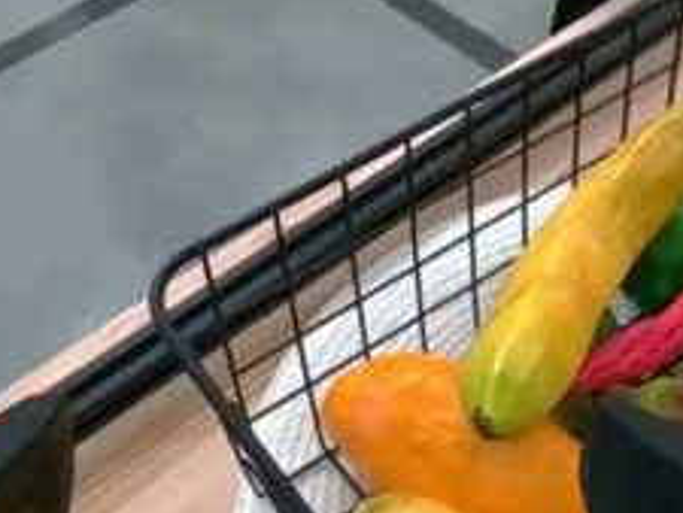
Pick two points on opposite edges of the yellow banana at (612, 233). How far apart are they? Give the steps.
Real span ~ 3.6 cm
Opposite edges: (565, 201), (643, 254)
Span in pixels = sqrt((643 - 565)**2 + (254 - 201)**2) = 94 px
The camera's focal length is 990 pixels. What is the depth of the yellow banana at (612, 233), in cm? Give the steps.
Depth = focal length * real span / span in pixels = 990 * 3.6 / 94 = 37.9 cm
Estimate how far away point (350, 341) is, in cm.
44.1
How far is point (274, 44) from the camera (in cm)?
194.6
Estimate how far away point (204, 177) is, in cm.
172.9
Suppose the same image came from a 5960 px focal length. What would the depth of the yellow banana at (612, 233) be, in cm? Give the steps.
Depth = focal length * real span / span in pixels = 5960 * 3.6 / 94 = 228.3 cm
